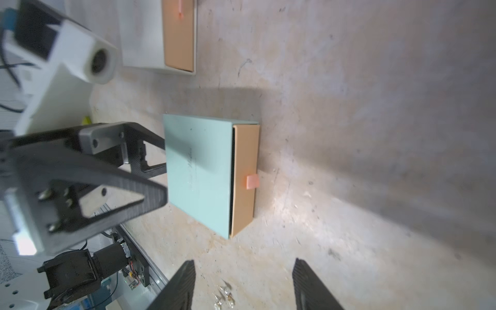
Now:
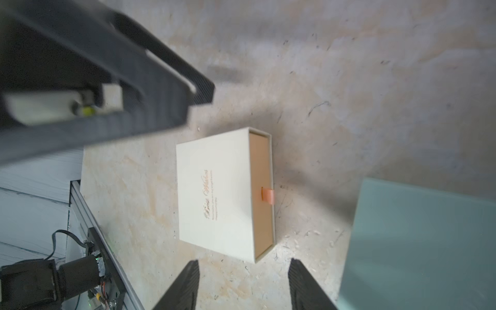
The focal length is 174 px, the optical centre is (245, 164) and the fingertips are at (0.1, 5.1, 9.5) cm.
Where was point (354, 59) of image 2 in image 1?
[260, 13]
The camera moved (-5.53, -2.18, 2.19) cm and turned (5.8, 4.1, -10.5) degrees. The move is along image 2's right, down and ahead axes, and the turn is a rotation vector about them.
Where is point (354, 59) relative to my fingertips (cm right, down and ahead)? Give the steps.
In image 1: (260, 13)
Lens distortion: small
Corrected for the turn = (260, 13) rotated by (-5.8, -4.1, 10.5) degrees = (270, 46)
Parallax in x = 270 - 354 = -84 px
Pixels from centre = 270 - 245 = 25 px
Depth = (focal length * move right - pixels from centre * move ahead) / parallax = (174 * (-5.53) - 25 * 2.19) / (-84) = (-962.22 - 54.75) / (-84) = -1016.97 / (-84) = 12.1 cm
Right of the camera ~ 7.6 cm
Down from the camera ~ -6.8 cm
From the fingertips = (right, down, depth) - fingertips = (7.6, -6.8, 12.1) - (0.1, 5.1, 9.5) = (7.5, -11.9, 2.6) cm
Between the fingers? no
